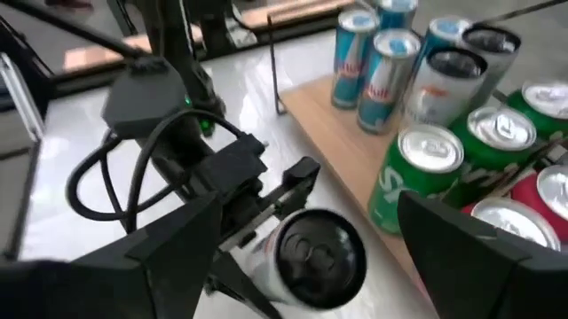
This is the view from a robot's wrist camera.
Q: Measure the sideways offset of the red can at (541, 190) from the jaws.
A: right by 191 mm
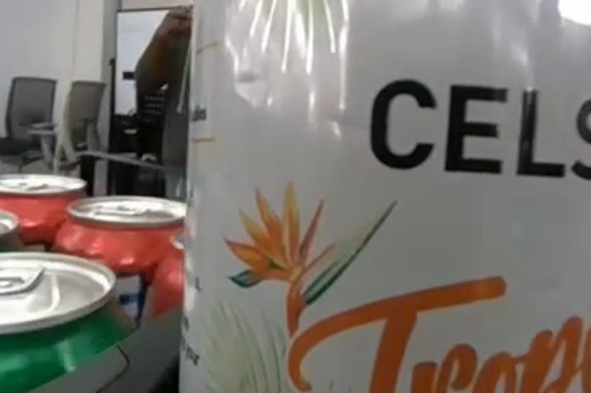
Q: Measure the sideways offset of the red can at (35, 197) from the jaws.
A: left by 143 mm
